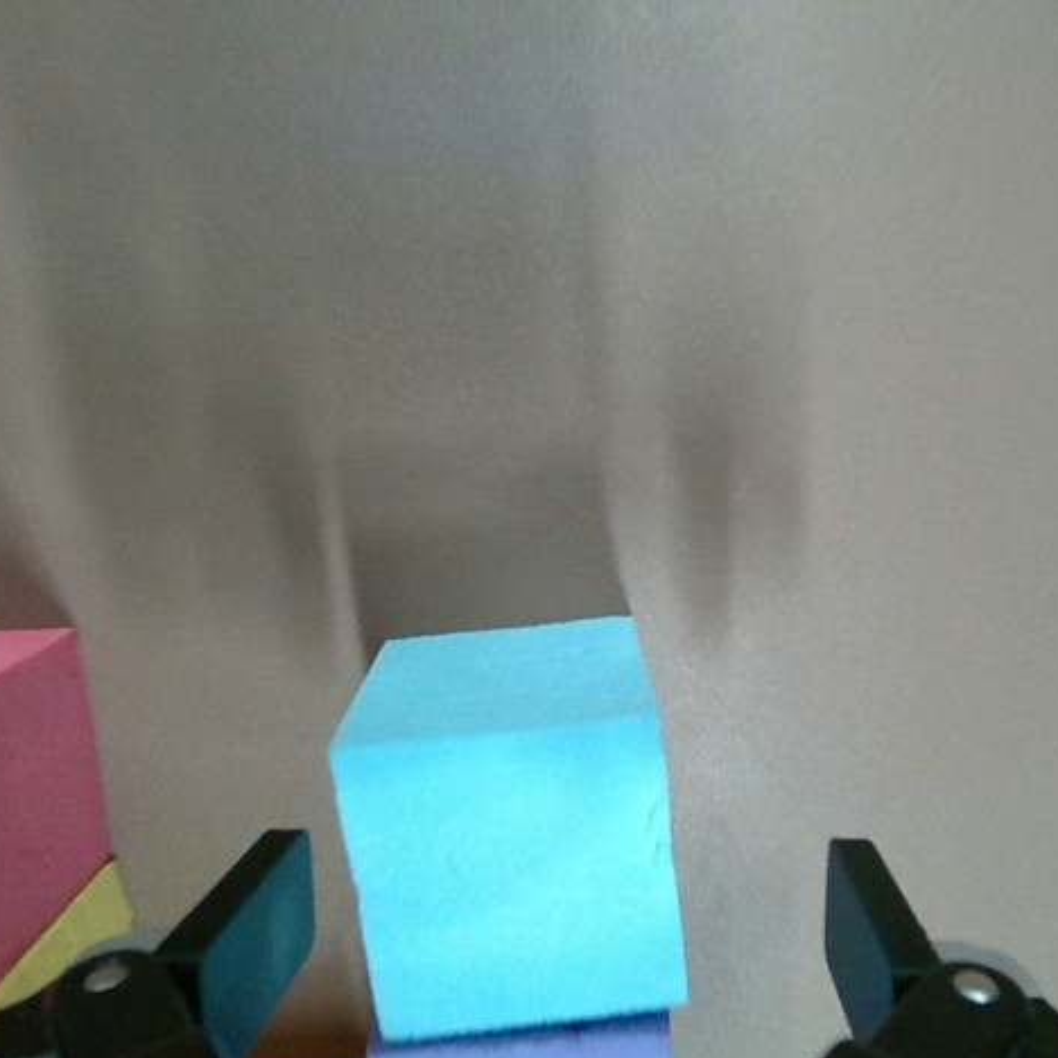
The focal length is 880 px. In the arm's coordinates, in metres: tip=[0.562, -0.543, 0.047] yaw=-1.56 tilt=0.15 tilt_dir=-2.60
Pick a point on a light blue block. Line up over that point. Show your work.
Light blue block: at (507, 824)
Going straight down, the gripper lands at: (571, 883)
Error right in the picture ≈ -0.010 m
Error up in the picture ≈ 0.022 m
Picture right, in the arm's axes = (cos(yaw), sin(yaw)) = (cos(-1.56), sin(-1.56)) = (0.011, -1.000)
Picture up, in the arm's axes = (-sin(yaw), cos(yaw)) = (1.000, 0.011)
Move = error right × picture right + error up × picture up = -0.010 × (0.011, -1.000) + 0.022 × (1.000, 0.011) = (0.022, 0.010) m
Goal = tip + move = (0.562, -0.543) + (0.022, 0.010) = (0.584, -0.533) m
Distance to move = √(0.022² + 0.010²) = 0.024 m
Lined up before the move (within 0.02 m)? 0.024 ≥ 0.02, so no
